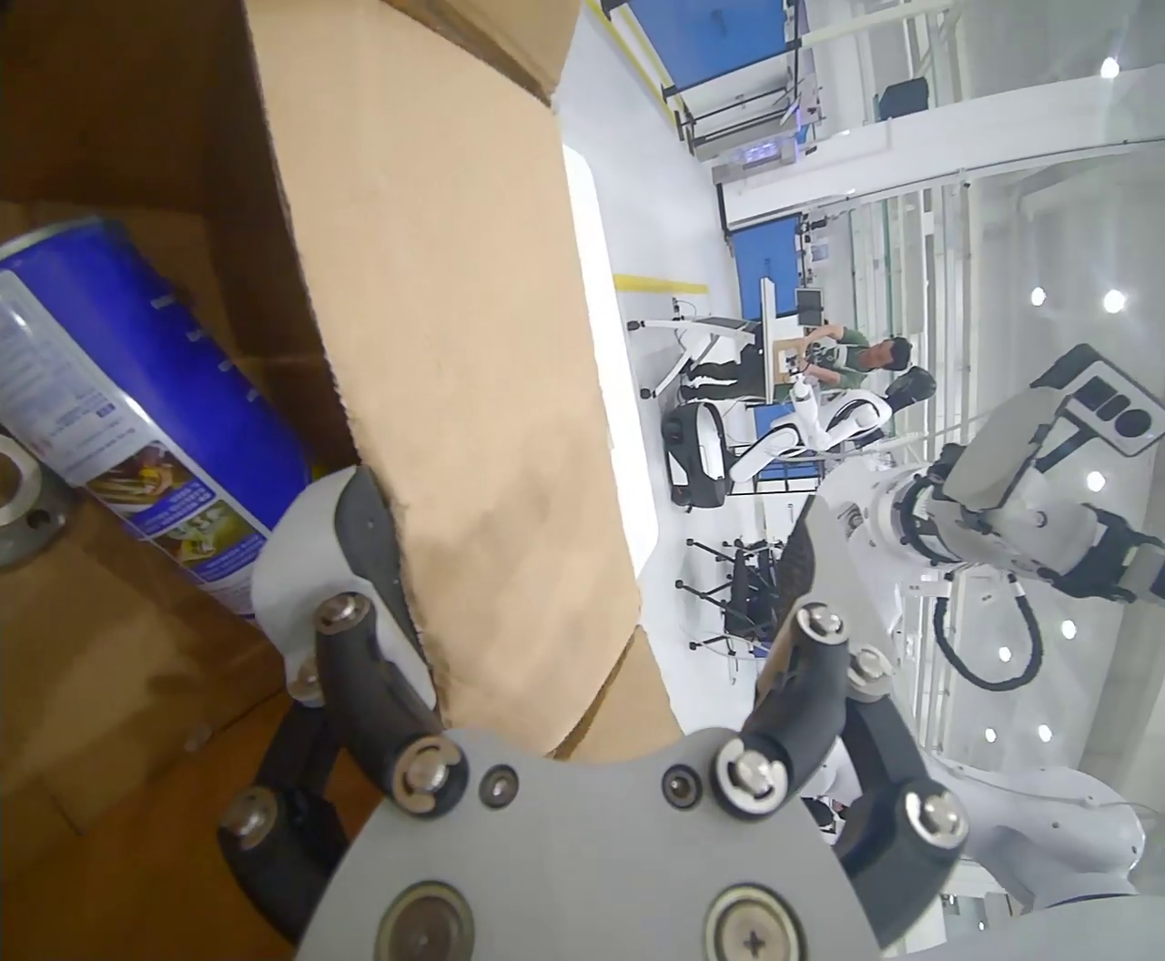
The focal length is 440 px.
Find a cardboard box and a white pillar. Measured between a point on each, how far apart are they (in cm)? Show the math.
Cardboard box: at (353, 198), depth: about 9.9 cm
White pillar: at (1025, 128), depth: about 352.0 cm
Offset in the image plane: about 518.9 cm
Depth offset = 352.0 - 9.9 = 342.1 cm
Total distance = sqrt(offset in the image plane^2 + depth offset^2) = sqrt(518.9^2 + 342.1^2) = 621.5 cm
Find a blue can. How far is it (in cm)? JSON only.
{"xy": [139, 421], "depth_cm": 12.2}
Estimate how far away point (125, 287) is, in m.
0.12
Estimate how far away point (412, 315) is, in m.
0.11
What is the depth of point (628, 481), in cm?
66.7
